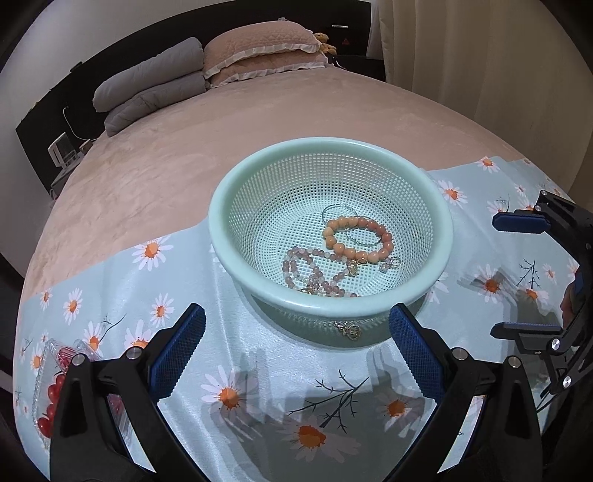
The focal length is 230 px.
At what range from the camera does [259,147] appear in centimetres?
38.9

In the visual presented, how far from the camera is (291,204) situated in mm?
278

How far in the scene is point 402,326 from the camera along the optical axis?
0.094m

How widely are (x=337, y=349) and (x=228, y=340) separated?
0.094 metres

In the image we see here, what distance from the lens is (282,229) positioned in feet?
0.854

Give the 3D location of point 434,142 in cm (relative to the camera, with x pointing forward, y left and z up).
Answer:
(37.5, -28.5, 20.4)

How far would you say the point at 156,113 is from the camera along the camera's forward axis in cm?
83.0

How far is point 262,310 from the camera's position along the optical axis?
19.8cm

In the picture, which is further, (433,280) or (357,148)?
(357,148)

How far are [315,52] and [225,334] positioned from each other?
1382 millimetres

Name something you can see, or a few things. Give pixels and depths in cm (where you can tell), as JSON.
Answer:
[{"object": "orange bead bracelet", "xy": [355, 241]}, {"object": "curtain", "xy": [481, 55]}, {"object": "mint-green mesh basket", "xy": [237, 185]}, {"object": "pink bead bracelet", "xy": [311, 272]}, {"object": "gold pendant", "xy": [350, 329], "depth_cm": 18.3}, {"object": "cloth", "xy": [259, 389], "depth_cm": 15.5}]

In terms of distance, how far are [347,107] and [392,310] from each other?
1.813 ft

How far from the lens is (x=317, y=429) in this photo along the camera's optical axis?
0.430ft

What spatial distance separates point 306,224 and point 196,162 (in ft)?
0.864

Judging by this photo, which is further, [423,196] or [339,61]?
[339,61]

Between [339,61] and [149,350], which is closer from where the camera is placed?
[149,350]

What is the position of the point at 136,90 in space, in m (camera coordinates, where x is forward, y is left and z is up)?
(0.732, 0.791, 0.749)

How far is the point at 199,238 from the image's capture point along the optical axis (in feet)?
0.819
